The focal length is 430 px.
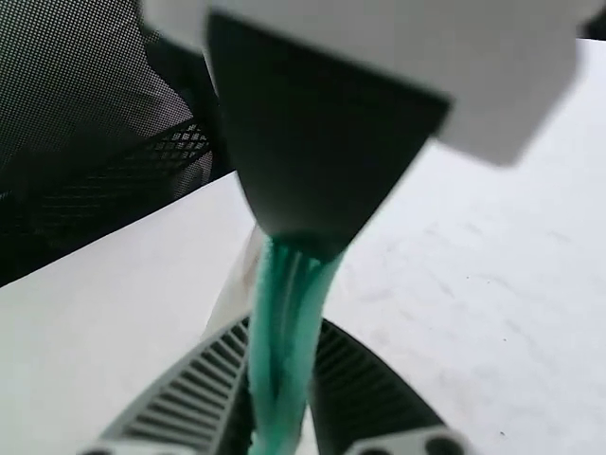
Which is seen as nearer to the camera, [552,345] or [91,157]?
[552,345]

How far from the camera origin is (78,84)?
628 mm

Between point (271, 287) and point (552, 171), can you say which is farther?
point (552, 171)

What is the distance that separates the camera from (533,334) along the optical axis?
10.71 inches

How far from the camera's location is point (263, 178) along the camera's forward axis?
0.258ft

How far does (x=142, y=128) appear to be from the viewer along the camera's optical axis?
711mm

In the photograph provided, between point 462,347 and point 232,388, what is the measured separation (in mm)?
218

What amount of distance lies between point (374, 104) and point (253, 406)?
0.249 feet

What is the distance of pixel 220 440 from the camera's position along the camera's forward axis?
82mm

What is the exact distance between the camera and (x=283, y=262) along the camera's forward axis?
0.098 m

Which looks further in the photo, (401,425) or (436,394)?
(436,394)

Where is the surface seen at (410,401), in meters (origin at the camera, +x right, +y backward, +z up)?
(0.023, -0.091, -0.037)

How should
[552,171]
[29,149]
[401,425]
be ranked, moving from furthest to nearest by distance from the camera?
1. [29,149]
2. [552,171]
3. [401,425]

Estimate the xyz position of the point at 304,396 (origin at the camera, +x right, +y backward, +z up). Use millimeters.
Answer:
(0, -108, -42)

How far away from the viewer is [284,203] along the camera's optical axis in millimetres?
82

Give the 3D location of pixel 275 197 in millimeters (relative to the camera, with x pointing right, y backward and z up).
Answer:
(-6, -82, 6)

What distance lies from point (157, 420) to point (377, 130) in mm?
70

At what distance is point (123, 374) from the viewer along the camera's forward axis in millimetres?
329

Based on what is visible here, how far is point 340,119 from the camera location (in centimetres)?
7.1

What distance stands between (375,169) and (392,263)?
0.287 meters

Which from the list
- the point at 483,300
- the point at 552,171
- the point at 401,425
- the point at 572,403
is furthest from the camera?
the point at 552,171

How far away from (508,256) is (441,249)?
0.050 metres
